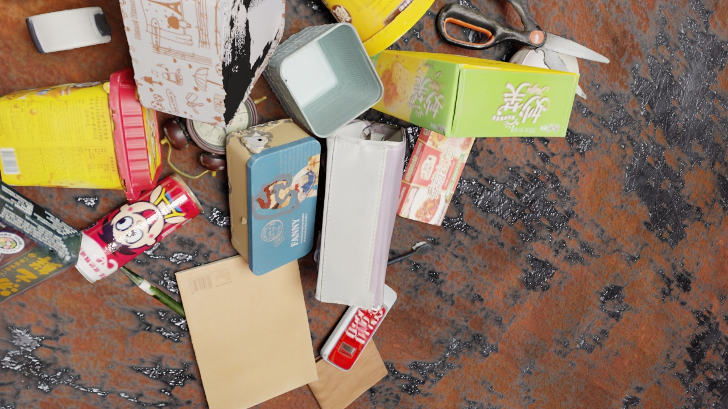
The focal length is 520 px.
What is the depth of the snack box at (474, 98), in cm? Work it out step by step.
Edge pixels: (378, 74), (574, 99)
Actual span ≈ 22.3 cm
Span in the image = √((574 − 378)² + (99 − 74)²) = 198 px
Distance from the camera = focal length × actual span / span in the image = 520 × 22.3 / 198 = 58.6 cm
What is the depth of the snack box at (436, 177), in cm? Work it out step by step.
Edge pixels: (447, 136), (415, 220)
Actual span ≈ 12.4 cm
Span in the image = √((447 − 415)² + (220 − 136)²) = 90 px
Distance from the camera = focal length × actual span / span in the image = 520 × 12.4 / 90 = 71.6 cm
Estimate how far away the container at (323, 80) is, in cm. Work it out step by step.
Edge pixels: (297, 32), (352, 120)
Actual span ≈ 11.2 cm
Span in the image = √((352 − 297)² + (120 − 32)²) = 104 px
Distance from the camera = focal length × actual span / span in the image = 520 × 11.2 / 104 = 56.0 cm
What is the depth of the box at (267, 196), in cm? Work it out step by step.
Edge pixels: (270, 121), (270, 271)
Actual span ≈ 16.9 cm
Span in the image = 271 − 121 = 150 px
Distance from the camera = focal length × actual span / span in the image = 520 × 16.9 / 150 = 58.6 cm
